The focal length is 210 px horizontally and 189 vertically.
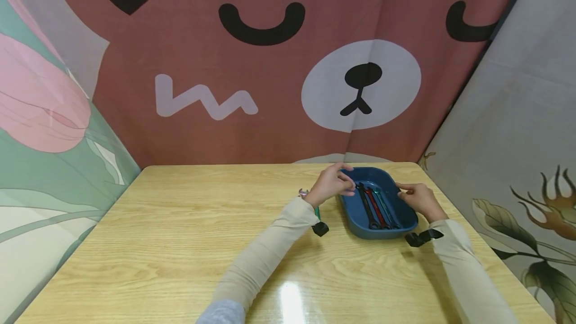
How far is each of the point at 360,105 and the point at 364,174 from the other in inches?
9.38

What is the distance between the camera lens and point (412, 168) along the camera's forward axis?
752 mm

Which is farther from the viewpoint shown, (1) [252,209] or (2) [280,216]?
(1) [252,209]

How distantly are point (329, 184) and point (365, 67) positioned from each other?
358 millimetres

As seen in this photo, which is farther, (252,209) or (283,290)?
(252,209)

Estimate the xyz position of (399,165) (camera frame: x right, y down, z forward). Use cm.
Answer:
(40.8, 1.5, 76.7)

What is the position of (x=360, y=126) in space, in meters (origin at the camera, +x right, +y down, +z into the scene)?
(0.239, -0.127, 0.678)

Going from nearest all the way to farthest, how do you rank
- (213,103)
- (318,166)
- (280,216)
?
(280,216) → (213,103) → (318,166)

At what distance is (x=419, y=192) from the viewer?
0.499 metres

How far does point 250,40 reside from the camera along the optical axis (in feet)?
1.631

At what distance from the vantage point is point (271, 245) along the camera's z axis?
397 mm

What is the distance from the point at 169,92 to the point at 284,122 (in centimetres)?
33.5

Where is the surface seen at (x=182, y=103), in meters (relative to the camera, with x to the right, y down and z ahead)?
(-0.295, -0.186, 0.608)

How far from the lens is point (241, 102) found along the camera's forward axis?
1.973ft

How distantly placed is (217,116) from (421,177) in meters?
0.690

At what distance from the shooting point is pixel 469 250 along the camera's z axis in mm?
384

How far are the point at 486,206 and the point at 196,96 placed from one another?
0.815 metres

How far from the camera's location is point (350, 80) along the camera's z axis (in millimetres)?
571

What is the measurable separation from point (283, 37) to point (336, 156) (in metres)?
0.444

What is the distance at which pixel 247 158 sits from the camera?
0.750 meters

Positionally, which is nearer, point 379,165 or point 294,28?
point 294,28

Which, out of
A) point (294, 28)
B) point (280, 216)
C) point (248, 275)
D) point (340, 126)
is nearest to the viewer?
point (248, 275)

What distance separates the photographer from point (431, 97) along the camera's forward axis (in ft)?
1.970
